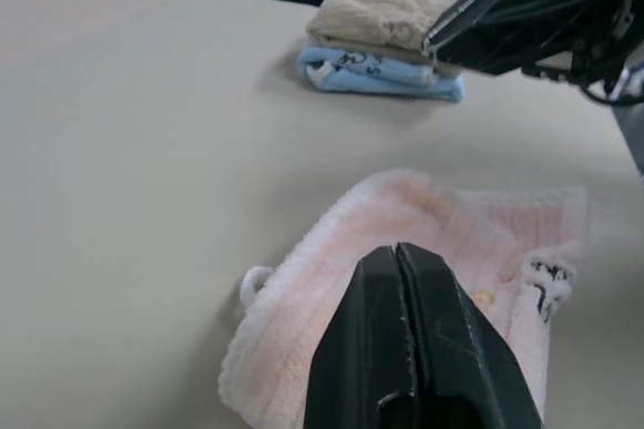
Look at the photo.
### how big is the light blue cloth lengthwise
Use cm. Digits only.
17

### Which is the closer of the two, the light blue cloth or the towel near 511,247?
towel

### The light blue cloth: how wide (cm)? Digits only.
3

